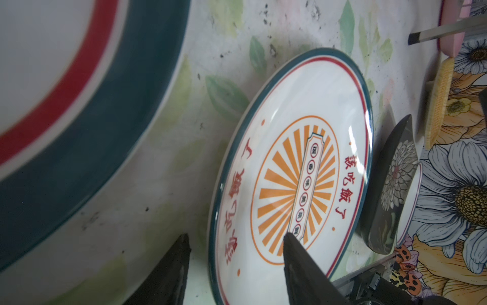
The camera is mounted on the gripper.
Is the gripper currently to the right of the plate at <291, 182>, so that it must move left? no
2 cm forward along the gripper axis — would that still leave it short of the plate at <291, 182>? yes
